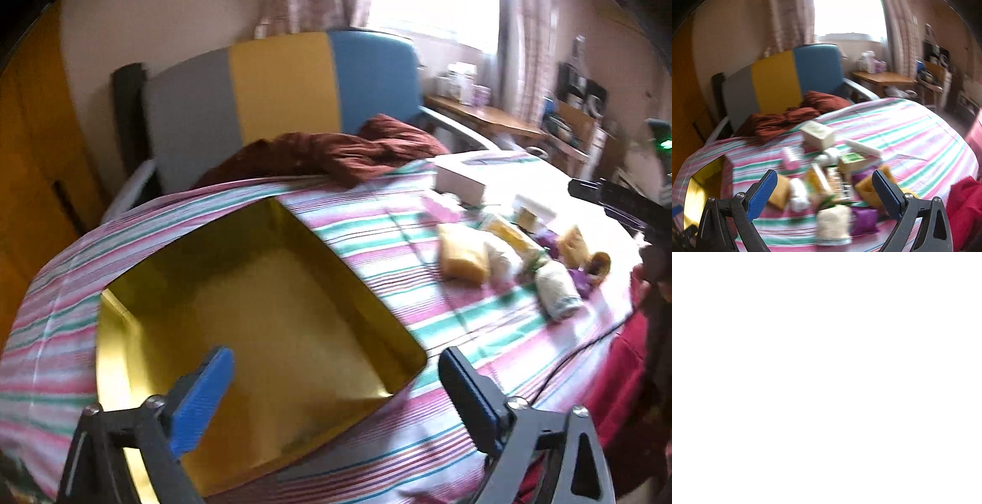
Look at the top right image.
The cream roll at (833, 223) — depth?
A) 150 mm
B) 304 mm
A)
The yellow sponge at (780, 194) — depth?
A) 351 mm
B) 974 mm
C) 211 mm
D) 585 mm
C)
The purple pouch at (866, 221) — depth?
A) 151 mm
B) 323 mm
A)
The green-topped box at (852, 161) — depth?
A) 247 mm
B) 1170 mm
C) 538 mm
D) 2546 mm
A)
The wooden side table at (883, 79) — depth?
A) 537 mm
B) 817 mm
B)
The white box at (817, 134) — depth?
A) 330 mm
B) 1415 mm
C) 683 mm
A)
